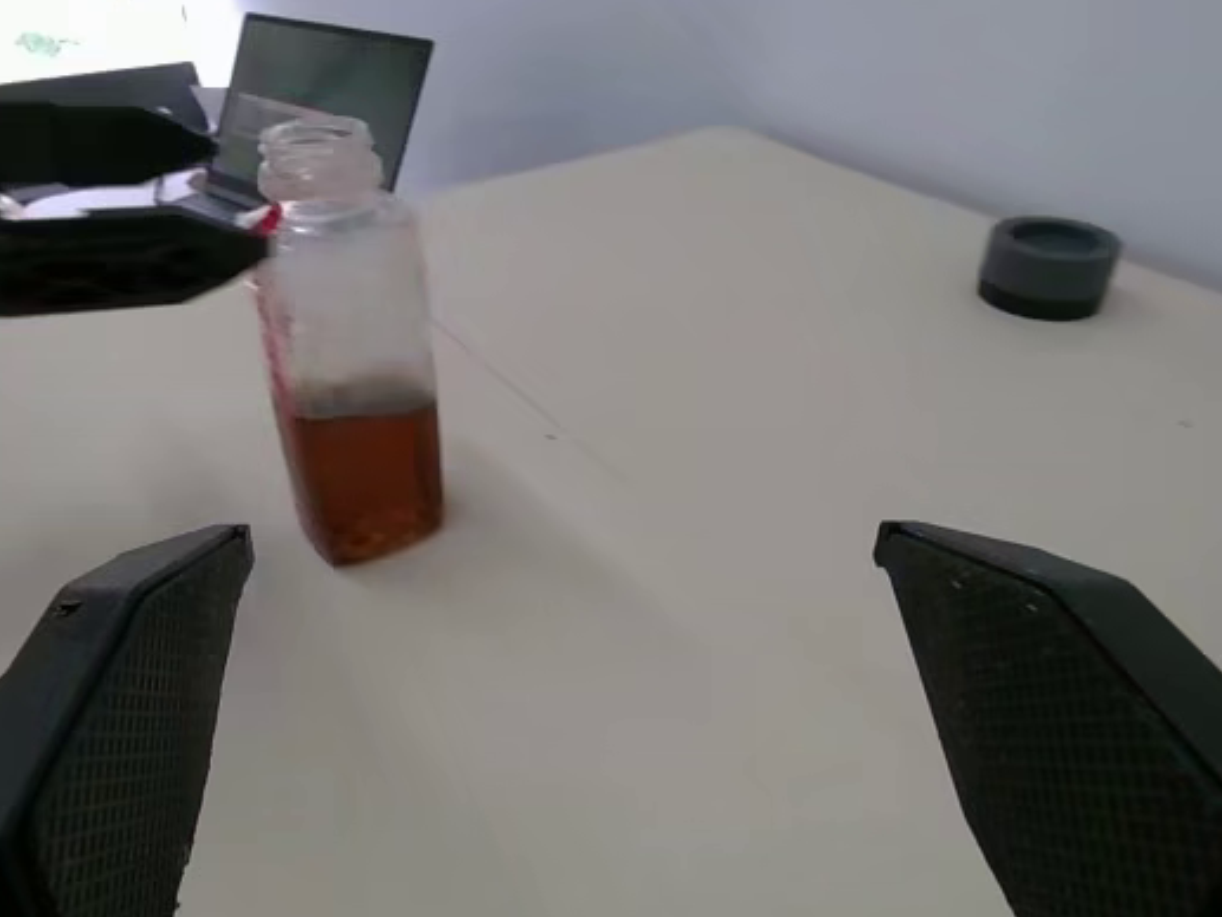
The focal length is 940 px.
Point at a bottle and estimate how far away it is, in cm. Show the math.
Pixel: (346, 270)
Endpoints: (326, 119), (366, 559)
Size in the image = √((366 - 326)² + (559 - 119)²) = 442 px
Actual size ≈ 16.4 cm
Distance from the camera = focal length × actual size / size in the image = 940 × 16.4 / 442 = 34.9 cm
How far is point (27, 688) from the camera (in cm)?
6.6
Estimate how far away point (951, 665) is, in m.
0.089
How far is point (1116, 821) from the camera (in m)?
0.065
